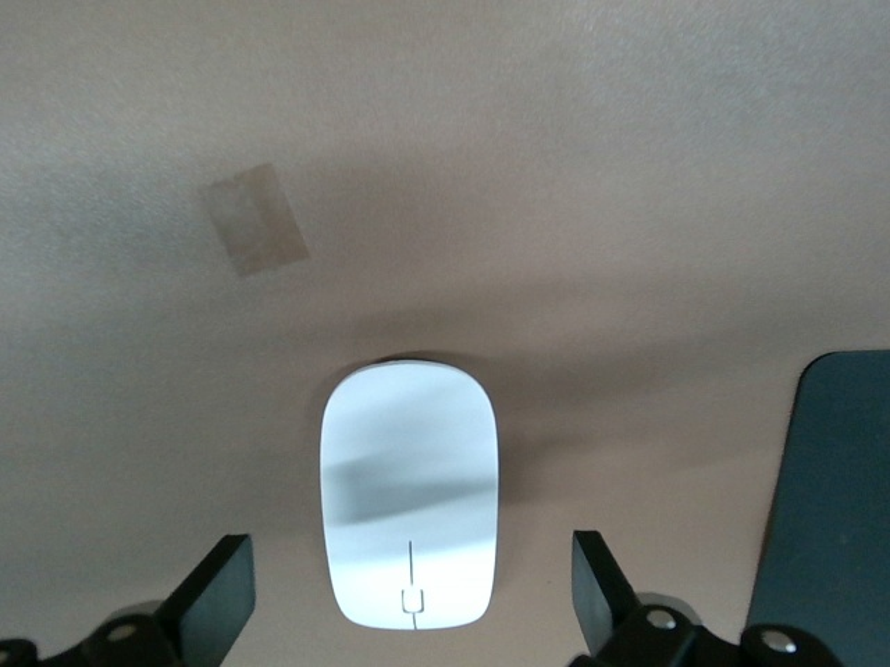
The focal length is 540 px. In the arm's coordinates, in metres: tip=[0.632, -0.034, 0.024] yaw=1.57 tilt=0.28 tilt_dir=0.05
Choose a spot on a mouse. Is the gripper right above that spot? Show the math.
Mouse: at (410, 507)
Where the gripper would land: (418, 498)
Error right in the picture ≈ -0.002 m
Error up in the picture ≈ -0.004 m
Picture right, in the arm's axes = (cos(yaw), sin(yaw)) = (cos(1.57), sin(1.57)) = (0.001, 1.000)
Picture up, in the arm's axes = (-sin(yaw), cos(yaw)) = (-1.000, 0.001)
Move = error right × picture right + error up × picture up = -0.002 × (0.001, 1.000) + (-0.004) × (-1.000, 0.001) = (0.004, -0.002) m
Goal = tip + move = (0.632, -0.034) + (0.004, -0.002) = (0.636, -0.036) m
Distance to move = √(0.004² + (-0.002)²) = 0.004 m
Lined up (within 0.02 m)? 0.004 < 0.02, so yes
